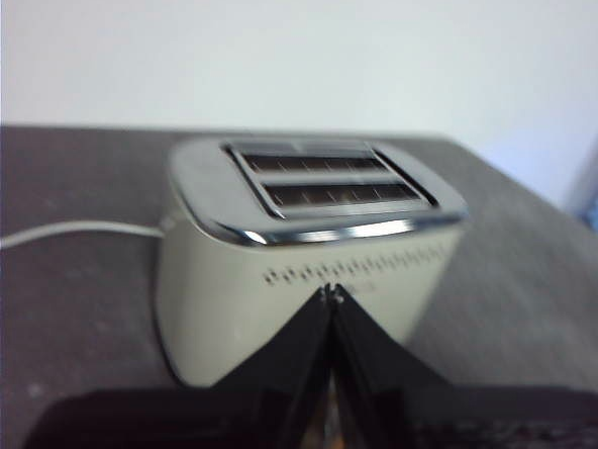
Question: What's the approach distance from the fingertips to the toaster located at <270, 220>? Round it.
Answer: Roughly 0.17 m.

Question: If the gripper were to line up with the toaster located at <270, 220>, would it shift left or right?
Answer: Left.

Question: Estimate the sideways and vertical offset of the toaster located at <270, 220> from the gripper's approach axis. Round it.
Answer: Left by 0.04 m, then down by 0.04 m.

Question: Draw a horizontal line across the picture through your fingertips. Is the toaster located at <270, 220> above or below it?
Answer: Above.

